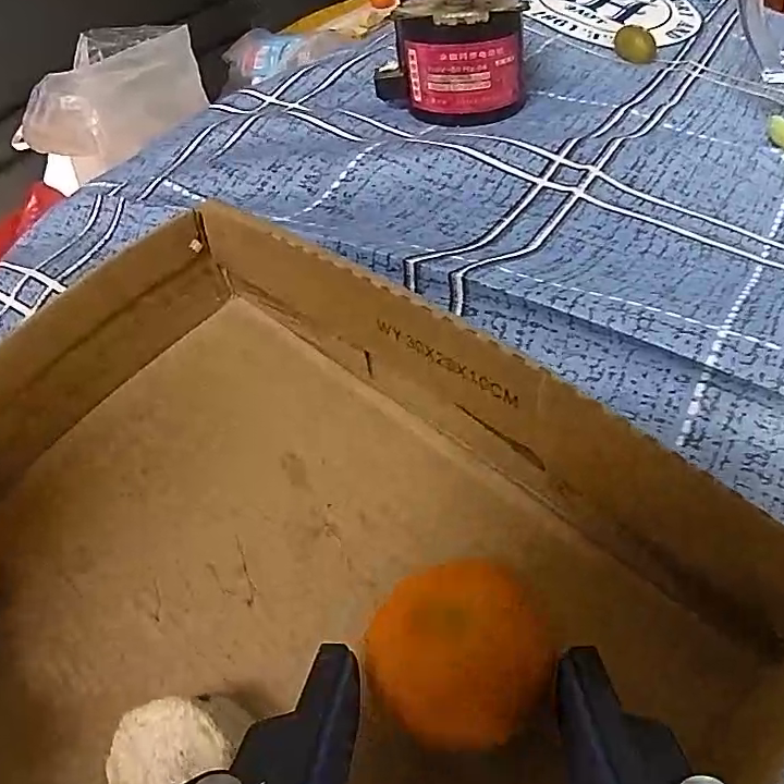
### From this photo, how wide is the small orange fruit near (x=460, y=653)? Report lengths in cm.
Approximately 3.1 cm

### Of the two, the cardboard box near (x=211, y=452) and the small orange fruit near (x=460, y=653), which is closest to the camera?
The small orange fruit

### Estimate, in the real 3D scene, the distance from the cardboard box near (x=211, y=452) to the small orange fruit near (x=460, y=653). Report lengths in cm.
Approximately 10.4 cm

